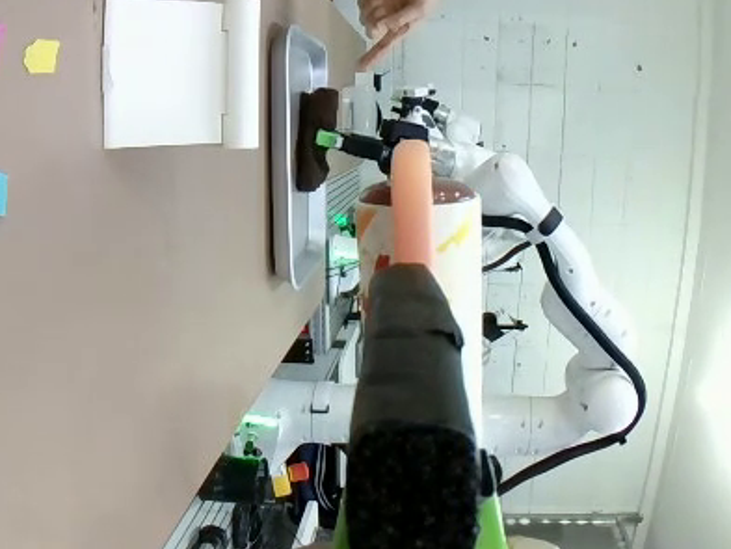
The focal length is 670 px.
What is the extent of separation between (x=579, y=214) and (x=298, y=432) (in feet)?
10.164

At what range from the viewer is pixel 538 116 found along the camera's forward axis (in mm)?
3784

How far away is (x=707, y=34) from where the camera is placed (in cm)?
336.6

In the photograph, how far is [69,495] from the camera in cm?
38.1

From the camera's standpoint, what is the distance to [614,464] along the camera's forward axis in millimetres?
4115

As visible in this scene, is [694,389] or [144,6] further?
[694,389]

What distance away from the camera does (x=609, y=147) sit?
3.741m

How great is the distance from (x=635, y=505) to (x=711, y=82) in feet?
9.021

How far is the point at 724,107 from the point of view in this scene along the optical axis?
319.9 centimetres

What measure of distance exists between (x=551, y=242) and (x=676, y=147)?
3.148 meters

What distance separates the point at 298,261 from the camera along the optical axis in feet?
3.408

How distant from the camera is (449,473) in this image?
97mm

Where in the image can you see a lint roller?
[421,246]

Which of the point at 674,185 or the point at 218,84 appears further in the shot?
the point at 674,185

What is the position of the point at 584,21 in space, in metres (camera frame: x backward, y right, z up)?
(-3.595, 1.271, 1.469)

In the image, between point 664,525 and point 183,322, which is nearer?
point 183,322

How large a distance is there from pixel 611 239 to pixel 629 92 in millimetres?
881

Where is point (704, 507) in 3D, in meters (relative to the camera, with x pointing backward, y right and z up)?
(-3.180, 1.827, -1.247)
